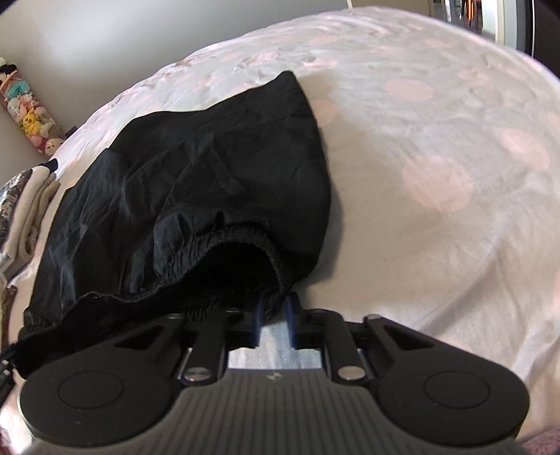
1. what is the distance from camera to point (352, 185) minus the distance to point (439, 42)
-14.6 centimeters
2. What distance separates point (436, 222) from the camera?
18.1 centimeters
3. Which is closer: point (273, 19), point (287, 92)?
point (287, 92)
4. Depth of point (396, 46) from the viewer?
38.8 centimeters
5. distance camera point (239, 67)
51.7 centimeters
